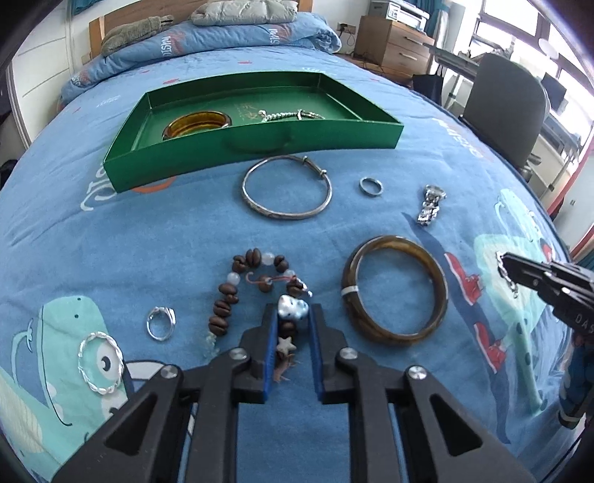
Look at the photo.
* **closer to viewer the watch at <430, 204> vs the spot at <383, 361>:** spot at <383, 361>
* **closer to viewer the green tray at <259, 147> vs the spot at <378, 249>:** spot at <378, 249>
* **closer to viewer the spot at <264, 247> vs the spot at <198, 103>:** spot at <264, 247>
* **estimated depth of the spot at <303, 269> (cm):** 13.9
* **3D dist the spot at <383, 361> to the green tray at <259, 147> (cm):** 18.5
